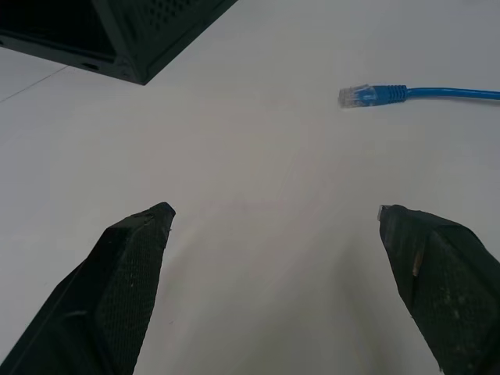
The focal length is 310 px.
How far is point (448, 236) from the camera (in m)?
0.07
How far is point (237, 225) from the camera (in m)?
0.16
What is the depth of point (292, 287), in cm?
13.4
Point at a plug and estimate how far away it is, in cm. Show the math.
Pixel: (361, 95)
Endpoints: (338, 97), (407, 92)
Size in pixels = √((407 − 338)² + (97 − 92)²) = 69 px
Real size ≈ 4.3 cm
Depth = focal length × real size ÷ size in pixels = 310 × 4.3 ÷ 69 = 19.3 cm
